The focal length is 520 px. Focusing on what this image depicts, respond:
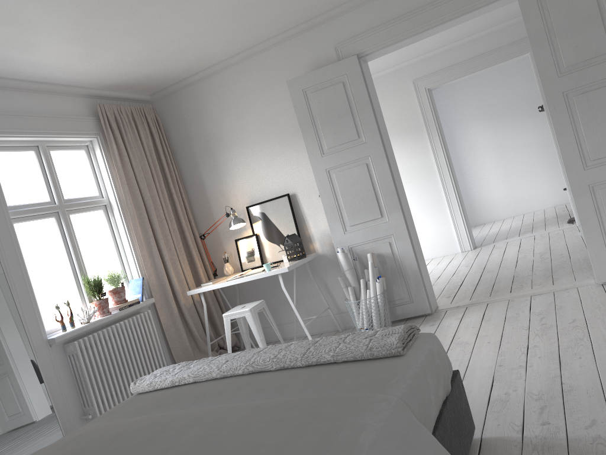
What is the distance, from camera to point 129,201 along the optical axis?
4.75 metres

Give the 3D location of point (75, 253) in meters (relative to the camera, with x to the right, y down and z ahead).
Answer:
(-1.87, 0.23, 4.31)

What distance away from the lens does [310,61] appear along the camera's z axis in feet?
15.6

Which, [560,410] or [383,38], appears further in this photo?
[383,38]

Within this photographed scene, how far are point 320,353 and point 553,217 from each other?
23.5ft

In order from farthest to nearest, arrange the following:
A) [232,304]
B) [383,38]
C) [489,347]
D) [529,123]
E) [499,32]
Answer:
[529,123], [499,32], [232,304], [383,38], [489,347]

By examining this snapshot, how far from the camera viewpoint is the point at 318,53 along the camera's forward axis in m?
4.71

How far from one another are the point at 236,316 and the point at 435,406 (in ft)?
9.31

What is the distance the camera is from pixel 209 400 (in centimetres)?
214

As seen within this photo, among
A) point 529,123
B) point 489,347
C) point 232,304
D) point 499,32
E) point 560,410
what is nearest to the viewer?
point 560,410

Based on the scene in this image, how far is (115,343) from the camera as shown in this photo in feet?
13.9

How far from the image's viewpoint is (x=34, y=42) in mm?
3540

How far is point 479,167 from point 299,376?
854 cm

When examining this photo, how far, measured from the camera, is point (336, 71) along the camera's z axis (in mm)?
4580

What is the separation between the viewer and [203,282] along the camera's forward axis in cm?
525

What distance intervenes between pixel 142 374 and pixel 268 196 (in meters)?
1.97

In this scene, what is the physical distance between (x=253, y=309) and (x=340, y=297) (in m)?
0.93

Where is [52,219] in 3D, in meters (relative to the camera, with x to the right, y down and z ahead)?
(-2.03, -0.05, 4.26)

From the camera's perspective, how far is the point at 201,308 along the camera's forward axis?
5.15 metres

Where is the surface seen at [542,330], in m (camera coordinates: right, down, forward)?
(1.56, 0.68, 3.41)

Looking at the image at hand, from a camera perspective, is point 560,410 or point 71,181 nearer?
point 560,410

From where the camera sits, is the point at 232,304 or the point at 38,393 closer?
the point at 38,393

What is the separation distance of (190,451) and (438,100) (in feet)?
30.7
